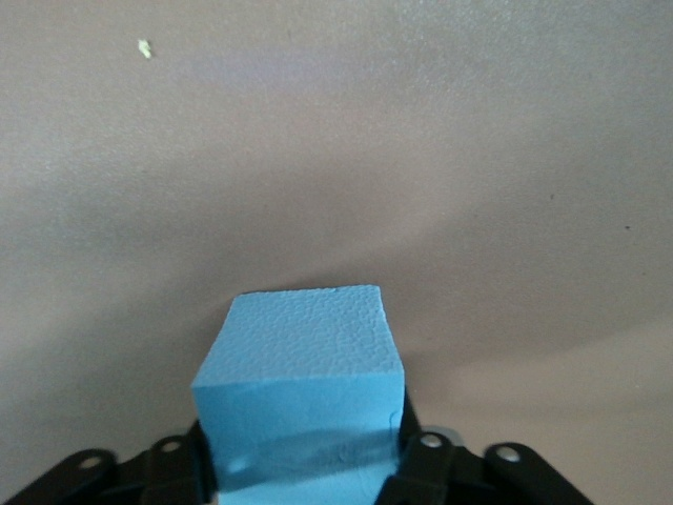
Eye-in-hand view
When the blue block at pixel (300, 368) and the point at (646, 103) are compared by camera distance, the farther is the point at (646, 103).
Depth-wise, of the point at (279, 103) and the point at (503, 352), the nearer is the point at (279, 103).
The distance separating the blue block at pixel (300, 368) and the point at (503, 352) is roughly 10 cm.
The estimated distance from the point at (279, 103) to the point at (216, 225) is 5 cm.
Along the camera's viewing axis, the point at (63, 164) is 15 cm out.
